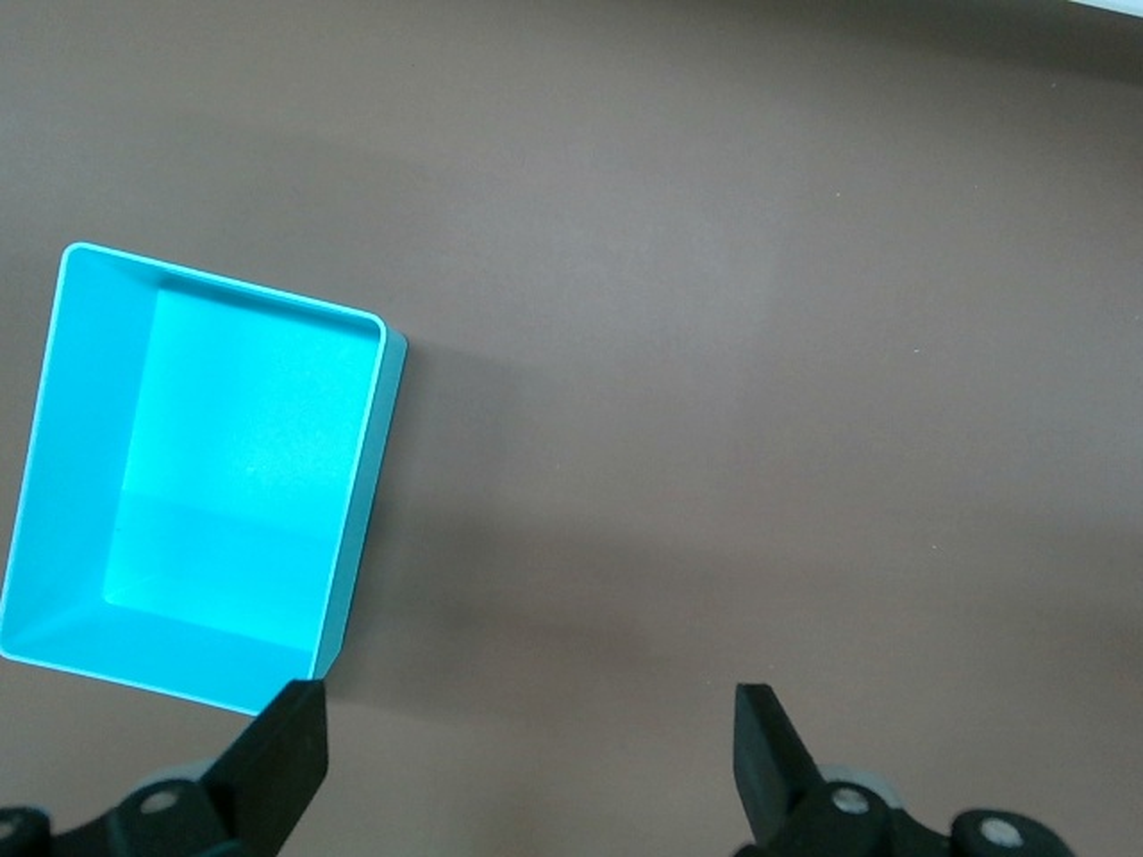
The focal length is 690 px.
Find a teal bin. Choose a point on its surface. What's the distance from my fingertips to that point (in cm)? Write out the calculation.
Where the fingertips would meet: pixel (533, 697), depth ≈ 16.4 cm
Teal bin: pixel (216, 409), depth ≈ 59.7 cm
Forward = object depth - fingertip depth = 59.7 - 16.4 = 43.3 cm
Right of the fingertips ≈ -30.2 cm
Down from the fingertips ≈ -8.5 cm
Total distance = sqrt(forward^2 + right^2 + down^2) = sqrt(43.3^2 + (-30.2)^2 + (-8.5)^2) = 53.5 cm
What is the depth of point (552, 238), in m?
0.577
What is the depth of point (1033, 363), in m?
0.586
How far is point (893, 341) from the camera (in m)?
0.585
